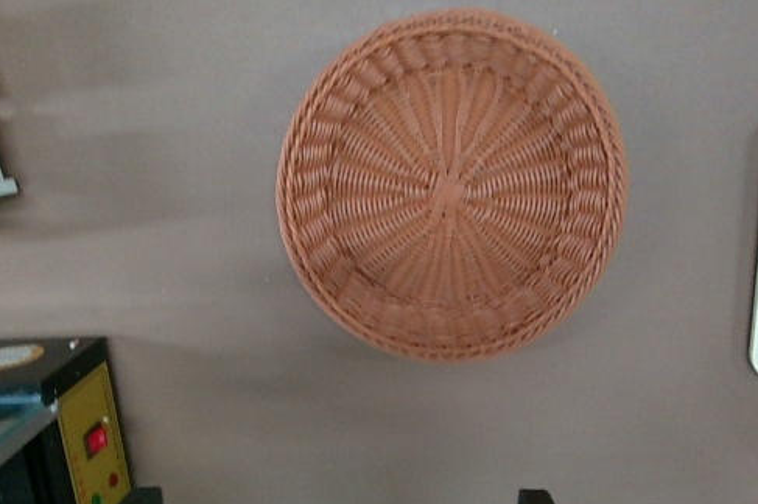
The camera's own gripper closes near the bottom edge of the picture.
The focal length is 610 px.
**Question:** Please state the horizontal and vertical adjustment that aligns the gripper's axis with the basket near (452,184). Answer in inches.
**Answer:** 2.8 in to the right; 3.8 in up

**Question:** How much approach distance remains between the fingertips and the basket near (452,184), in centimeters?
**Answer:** approximately 40.1 cm

